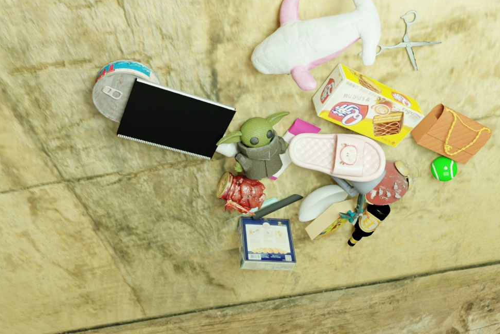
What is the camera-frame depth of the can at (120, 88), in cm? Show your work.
Edge pixels: (97, 110), (145, 65)
Actual size across the line of sight ≈ 13.1 cm
Size in the image = √((145 - 97)² + (110 - 65)²) = 66 px
Focal length ≈ 470 px
Depth = focal length × actual size / size in the image = 470 × 13.1 / 66 = 93.3 cm
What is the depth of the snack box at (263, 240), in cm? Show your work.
Edge pixels: (239, 243), (293, 243)
Actual size across the line of sight ≈ 14.6 cm
Size in the image = 293 - 239 = 54 px
Depth = focal length × actual size / size in the image = 470 × 14.6 / 54 = 127.1 cm
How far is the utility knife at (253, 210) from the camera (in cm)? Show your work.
Edge pixels: (225, 222), (277, 198)
Actual size across the line of sight ≈ 15.5 cm
Size in the image = √((277 - 225)² + (222 - 198)²) = 57 px
Depth = focal length × actual size / size in the image = 470 × 15.5 / 57 = 127.8 cm
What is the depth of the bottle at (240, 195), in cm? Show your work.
Edge pixels: (216, 194), (265, 194)
Actual size across the line of sight ≈ 12.1 cm
Size in the image = 265 - 216 = 49 px
Depth = focal length × actual size / size in the image = 470 × 12.1 / 49 = 116.1 cm
